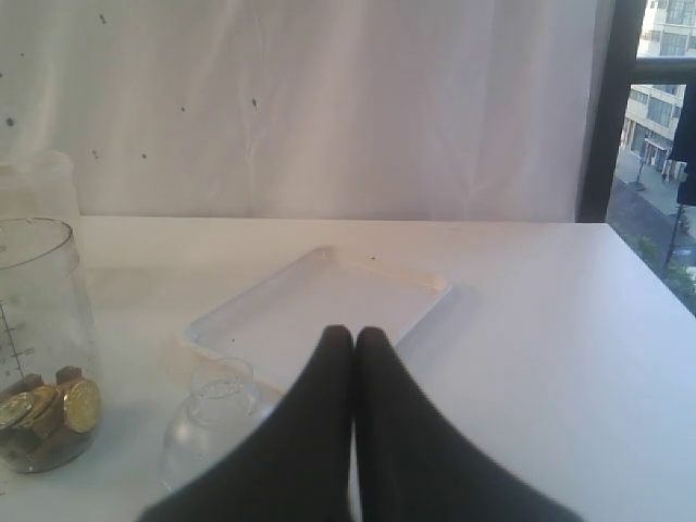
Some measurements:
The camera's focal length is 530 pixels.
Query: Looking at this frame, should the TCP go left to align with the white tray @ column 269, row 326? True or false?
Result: True
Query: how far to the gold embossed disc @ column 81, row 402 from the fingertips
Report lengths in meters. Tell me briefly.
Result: Approximately 0.306 m.
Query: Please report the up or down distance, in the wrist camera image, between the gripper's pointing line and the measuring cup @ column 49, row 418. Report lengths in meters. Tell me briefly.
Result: 0.155 m down in the wrist view.
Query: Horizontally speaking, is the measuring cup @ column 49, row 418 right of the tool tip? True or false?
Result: False
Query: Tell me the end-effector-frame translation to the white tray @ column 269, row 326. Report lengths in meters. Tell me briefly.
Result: You'd move 0.071 m left, 0.184 m down and 0.348 m forward.
